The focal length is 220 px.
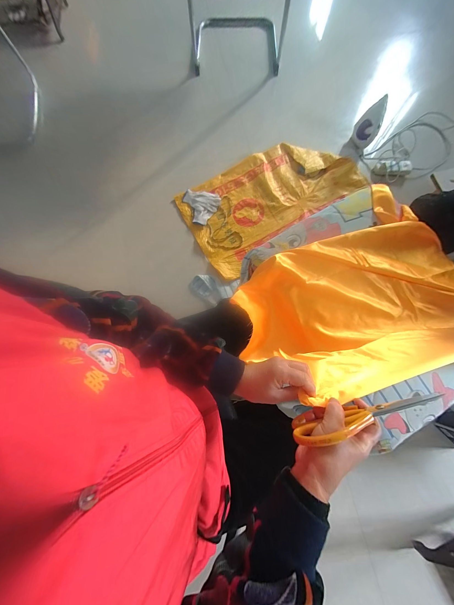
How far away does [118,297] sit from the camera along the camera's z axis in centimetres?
31.2

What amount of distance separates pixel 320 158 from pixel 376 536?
1725 mm

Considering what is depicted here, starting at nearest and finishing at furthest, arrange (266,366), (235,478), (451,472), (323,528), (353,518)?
(323,528) < (266,366) < (235,478) < (353,518) < (451,472)

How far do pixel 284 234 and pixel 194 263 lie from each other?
1.844ft

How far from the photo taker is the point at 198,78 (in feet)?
4.886

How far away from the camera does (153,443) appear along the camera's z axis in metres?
0.168

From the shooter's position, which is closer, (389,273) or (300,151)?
(389,273)

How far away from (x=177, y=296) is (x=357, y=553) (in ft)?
4.099

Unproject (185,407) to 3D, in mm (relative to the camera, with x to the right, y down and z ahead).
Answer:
(-54, 133, 276)

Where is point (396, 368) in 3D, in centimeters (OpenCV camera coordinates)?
(29.2, 11.3, 37.5)

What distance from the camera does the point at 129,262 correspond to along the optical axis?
118.4 cm

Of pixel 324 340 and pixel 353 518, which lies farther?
pixel 353 518

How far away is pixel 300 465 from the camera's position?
275 mm

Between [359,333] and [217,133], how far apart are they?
1320 mm

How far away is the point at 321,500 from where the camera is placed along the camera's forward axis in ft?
0.790

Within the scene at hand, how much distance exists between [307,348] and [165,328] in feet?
1.354

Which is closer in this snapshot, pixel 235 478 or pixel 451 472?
pixel 235 478

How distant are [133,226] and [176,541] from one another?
4.439ft

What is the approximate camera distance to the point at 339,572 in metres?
0.801

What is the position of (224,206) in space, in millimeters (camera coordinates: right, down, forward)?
(-14, -517, 1157)

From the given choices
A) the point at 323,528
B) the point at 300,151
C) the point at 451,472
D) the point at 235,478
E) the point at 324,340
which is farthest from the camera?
the point at 300,151

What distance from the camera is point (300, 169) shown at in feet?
3.915

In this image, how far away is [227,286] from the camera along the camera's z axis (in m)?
1.051
